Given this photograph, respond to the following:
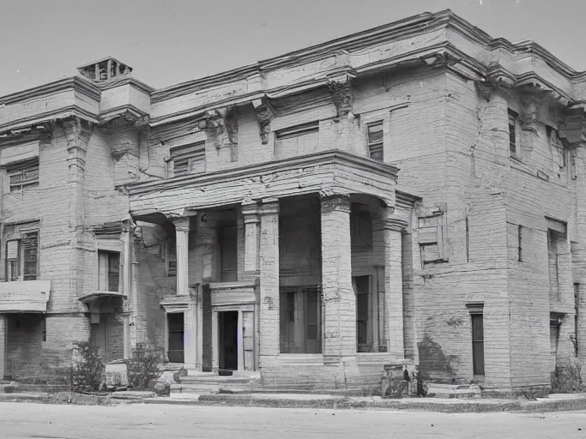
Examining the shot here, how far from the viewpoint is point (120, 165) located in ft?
109

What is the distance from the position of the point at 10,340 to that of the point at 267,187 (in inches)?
581

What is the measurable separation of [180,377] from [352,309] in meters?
5.97

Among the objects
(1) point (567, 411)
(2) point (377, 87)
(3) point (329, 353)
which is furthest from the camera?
(2) point (377, 87)

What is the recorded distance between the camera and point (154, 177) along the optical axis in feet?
107

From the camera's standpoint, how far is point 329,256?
23504 millimetres

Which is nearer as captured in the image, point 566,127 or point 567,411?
point 567,411

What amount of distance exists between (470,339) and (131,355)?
12291mm

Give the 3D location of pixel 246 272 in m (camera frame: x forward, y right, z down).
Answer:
(25.51, -1.40, 1.60)

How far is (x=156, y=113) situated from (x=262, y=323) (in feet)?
38.9

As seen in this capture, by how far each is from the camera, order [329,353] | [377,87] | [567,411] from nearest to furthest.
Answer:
[567,411], [329,353], [377,87]

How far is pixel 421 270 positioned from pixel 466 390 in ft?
14.7

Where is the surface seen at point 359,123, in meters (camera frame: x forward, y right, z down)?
(27.99, 2.21, -3.19)

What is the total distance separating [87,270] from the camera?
104ft

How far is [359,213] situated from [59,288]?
38.8 ft

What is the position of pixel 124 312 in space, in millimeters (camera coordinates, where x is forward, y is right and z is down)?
(31330, -6281, 3478)

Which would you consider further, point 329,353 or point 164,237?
point 164,237

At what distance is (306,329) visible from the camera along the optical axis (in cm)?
2791

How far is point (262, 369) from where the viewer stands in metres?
23.7

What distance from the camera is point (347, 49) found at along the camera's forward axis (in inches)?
1107

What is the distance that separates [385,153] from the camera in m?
27.3

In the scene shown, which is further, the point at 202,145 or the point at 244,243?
the point at 202,145

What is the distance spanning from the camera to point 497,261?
25133mm
